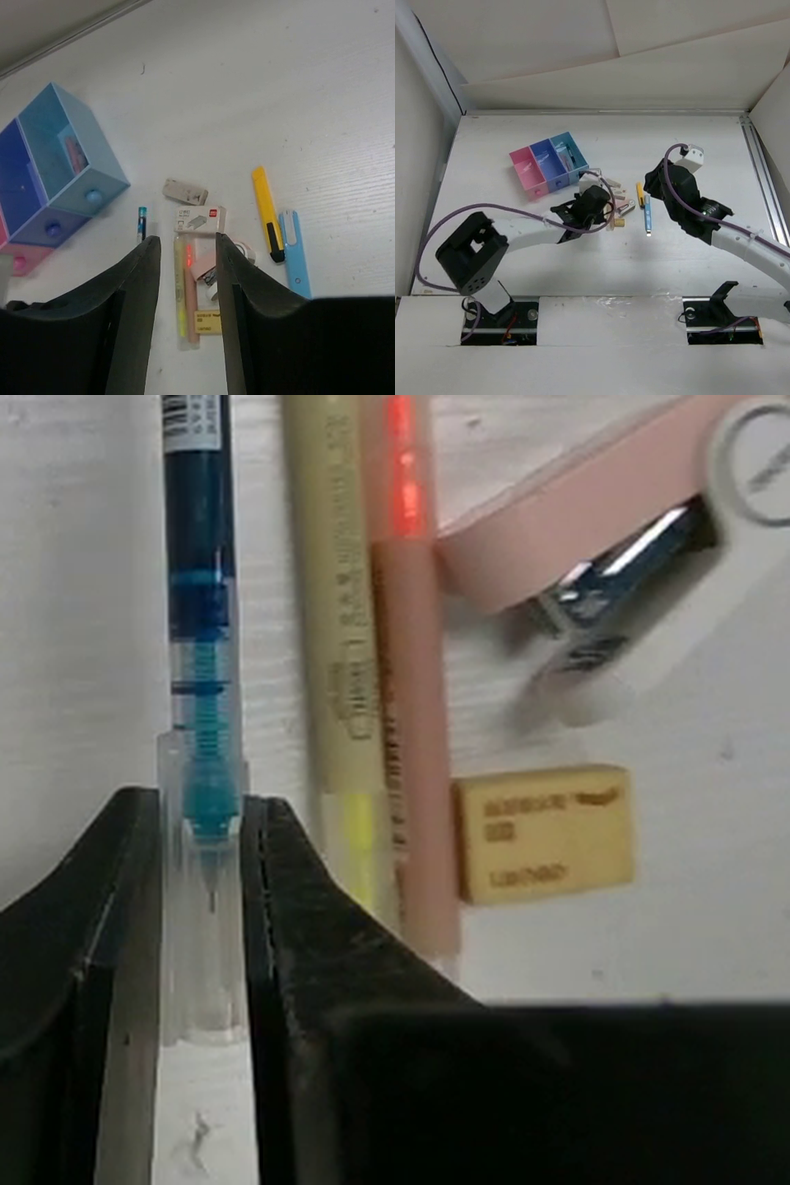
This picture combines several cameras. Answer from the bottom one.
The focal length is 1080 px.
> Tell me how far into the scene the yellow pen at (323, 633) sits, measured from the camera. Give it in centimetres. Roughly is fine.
It's 19 centimetres away.
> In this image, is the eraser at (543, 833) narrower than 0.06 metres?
Yes
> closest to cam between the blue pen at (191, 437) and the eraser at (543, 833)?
Going with the blue pen.
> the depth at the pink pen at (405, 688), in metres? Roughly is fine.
0.19 metres.
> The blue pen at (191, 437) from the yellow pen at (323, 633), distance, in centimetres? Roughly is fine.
It comes to 6 centimetres.
